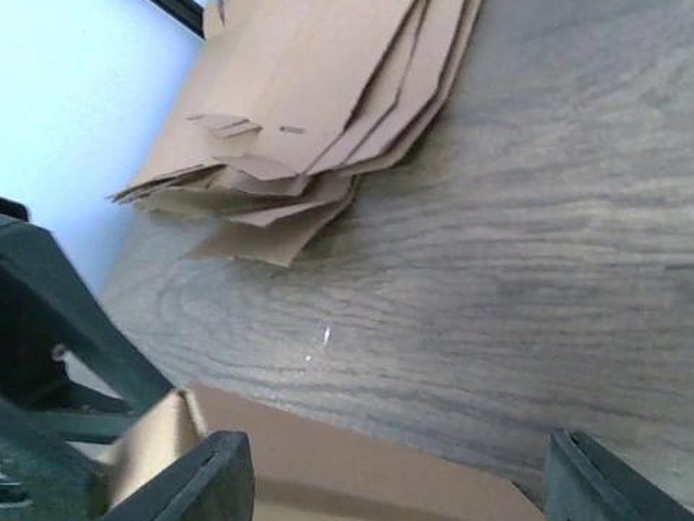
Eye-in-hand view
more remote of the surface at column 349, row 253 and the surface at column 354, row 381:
The surface at column 349, row 253
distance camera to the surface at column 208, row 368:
42 cm
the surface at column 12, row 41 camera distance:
74 cm
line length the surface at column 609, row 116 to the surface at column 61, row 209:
72 cm
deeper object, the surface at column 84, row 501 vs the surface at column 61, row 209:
The surface at column 61, row 209
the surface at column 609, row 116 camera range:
24 cm
